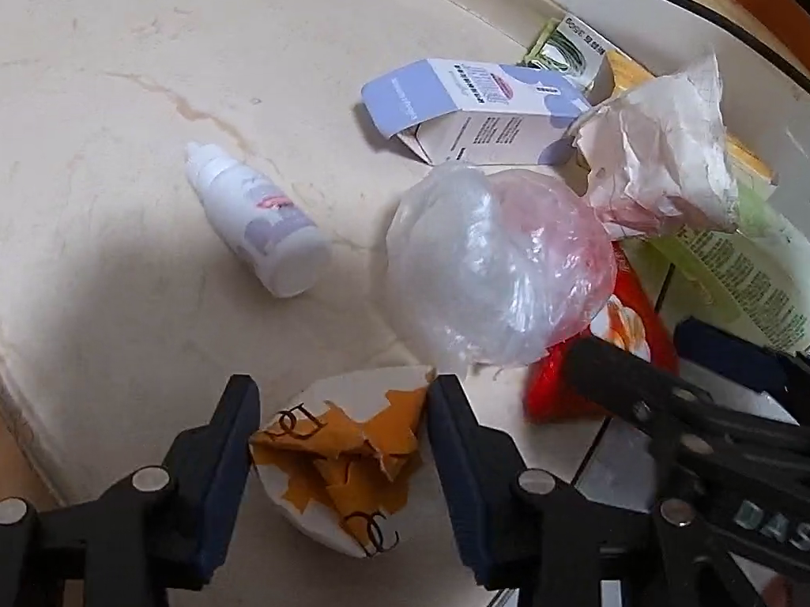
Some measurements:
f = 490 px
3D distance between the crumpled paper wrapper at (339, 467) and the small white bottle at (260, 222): 74 mm
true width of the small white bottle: 24 mm
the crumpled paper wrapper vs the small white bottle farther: the small white bottle
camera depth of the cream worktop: 181 mm
